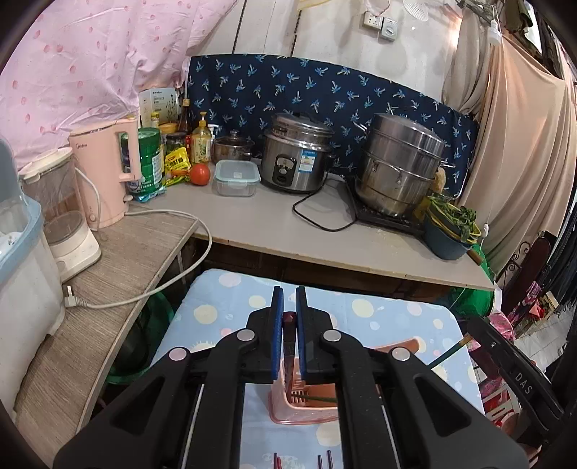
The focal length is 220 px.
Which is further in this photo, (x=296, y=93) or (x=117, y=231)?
(x=296, y=93)

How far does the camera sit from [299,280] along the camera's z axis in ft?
2.269

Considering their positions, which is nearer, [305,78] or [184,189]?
[184,189]

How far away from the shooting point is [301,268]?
660 millimetres

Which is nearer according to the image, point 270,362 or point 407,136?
point 270,362

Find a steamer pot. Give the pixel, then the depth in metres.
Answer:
(400, 162), 0.594 metres

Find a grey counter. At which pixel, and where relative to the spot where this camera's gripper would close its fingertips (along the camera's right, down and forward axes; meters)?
(274,220), offset (-0.041, -0.073, 0.499)

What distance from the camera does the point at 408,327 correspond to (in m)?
0.427

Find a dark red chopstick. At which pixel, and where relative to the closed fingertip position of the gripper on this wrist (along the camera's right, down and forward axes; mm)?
(289,346), offset (1, 29, -17)

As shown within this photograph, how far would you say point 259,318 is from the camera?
0.309ft

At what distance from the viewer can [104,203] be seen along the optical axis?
385 mm

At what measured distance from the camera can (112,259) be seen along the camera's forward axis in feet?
1.129

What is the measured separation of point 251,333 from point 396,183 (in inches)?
26.61

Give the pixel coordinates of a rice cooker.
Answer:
[296,152]

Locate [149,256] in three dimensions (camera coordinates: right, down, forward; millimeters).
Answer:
(-280, 45, 380)

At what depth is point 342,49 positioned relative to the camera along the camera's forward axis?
757mm

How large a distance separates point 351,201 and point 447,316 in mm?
521

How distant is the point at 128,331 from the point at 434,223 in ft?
2.810

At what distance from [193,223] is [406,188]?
62.6 cm

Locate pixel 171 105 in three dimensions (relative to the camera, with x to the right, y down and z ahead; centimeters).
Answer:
(-53.0, -58.0, 77.6)

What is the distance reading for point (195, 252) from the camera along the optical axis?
2.263ft
